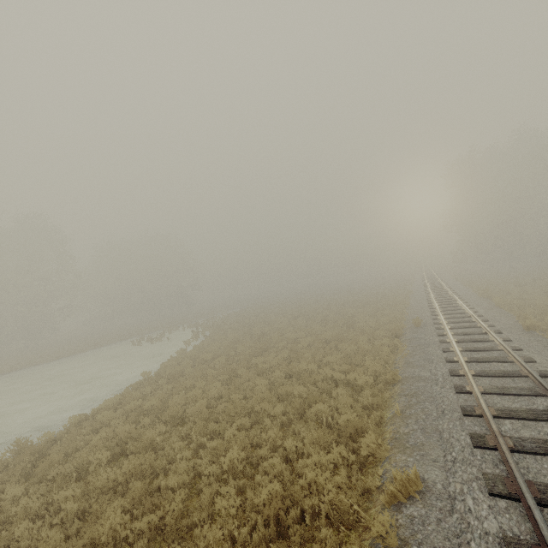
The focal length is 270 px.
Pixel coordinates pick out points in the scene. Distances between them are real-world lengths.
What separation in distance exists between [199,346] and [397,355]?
1438cm

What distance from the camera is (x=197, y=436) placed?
8.35 meters

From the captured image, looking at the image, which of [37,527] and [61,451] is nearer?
[37,527]

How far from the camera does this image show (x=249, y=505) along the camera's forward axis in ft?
17.9

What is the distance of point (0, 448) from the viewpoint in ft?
35.9

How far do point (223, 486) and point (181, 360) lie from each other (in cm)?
1350

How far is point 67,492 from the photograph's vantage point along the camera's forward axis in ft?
20.9

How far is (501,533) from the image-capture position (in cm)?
384

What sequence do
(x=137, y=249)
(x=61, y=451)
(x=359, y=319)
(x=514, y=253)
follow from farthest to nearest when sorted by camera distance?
1. (x=137, y=249)
2. (x=514, y=253)
3. (x=359, y=319)
4. (x=61, y=451)

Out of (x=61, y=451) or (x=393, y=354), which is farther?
(x=393, y=354)

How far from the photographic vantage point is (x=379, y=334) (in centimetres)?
1669

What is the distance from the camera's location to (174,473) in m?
6.82

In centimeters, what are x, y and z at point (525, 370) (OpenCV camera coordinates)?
(757, 290, 825)

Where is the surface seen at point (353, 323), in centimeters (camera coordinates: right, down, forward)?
(606, 377, 2095)

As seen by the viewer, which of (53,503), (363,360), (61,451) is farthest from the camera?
(363,360)

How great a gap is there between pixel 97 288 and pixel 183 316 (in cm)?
1647

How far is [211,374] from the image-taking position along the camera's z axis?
45.4ft

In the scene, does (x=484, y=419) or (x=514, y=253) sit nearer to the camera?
(x=484, y=419)
